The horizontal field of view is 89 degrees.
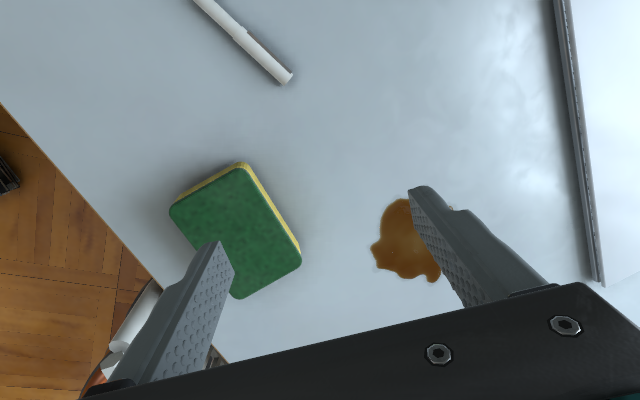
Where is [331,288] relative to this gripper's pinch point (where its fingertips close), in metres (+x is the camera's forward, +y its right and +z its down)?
(0.160, 0.012, 0.070)

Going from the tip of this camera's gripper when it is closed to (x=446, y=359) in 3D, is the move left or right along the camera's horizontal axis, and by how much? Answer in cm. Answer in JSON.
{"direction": "right", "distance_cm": 2.2}

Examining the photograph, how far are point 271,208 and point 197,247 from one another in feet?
0.204

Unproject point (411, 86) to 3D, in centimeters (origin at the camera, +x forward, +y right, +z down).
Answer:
(26.6, 7.5, -9.3)

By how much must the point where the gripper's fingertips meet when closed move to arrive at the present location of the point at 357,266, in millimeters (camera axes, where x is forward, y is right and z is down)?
(158, 37, 48)

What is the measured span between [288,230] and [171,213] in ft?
0.298

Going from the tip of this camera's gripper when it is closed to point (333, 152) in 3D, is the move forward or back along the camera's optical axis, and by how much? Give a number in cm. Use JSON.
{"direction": "forward", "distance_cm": 12.0}

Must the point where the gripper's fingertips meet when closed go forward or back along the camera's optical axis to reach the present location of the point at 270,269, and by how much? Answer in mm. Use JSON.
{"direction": "forward", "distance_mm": 107}

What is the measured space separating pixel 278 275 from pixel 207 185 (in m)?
0.091

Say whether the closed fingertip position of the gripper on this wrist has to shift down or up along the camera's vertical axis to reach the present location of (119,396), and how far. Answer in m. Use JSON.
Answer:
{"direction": "down", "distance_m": 0.024}

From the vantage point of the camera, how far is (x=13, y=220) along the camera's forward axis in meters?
0.931

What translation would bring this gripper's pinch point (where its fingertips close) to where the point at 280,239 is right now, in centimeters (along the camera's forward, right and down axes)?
(10.1, -2.9, 1.5)

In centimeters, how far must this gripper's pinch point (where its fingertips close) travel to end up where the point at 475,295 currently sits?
7.8

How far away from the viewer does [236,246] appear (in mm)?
248

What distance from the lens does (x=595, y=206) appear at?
12.45 inches

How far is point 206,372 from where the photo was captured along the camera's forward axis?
0.211ft

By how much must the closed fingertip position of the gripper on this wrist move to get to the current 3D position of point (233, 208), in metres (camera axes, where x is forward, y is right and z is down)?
(0.087, -0.062, -0.009)

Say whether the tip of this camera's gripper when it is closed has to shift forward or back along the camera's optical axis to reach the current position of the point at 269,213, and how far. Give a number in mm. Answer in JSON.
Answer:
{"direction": "forward", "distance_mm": 93}

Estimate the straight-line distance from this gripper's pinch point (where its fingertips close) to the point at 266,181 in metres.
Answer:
0.129

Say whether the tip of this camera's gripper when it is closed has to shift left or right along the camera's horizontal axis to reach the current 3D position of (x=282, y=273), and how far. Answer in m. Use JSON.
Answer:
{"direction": "left", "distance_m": 0.029}
